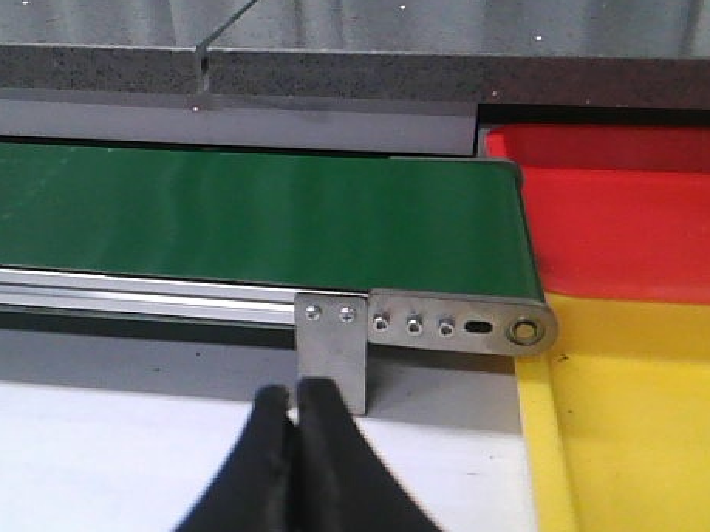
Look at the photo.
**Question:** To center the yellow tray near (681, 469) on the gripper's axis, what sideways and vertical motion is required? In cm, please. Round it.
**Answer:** Right: 16 centimetres and down: 14 centimetres.

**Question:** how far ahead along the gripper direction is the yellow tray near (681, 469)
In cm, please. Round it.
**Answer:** Approximately 18 centimetres.

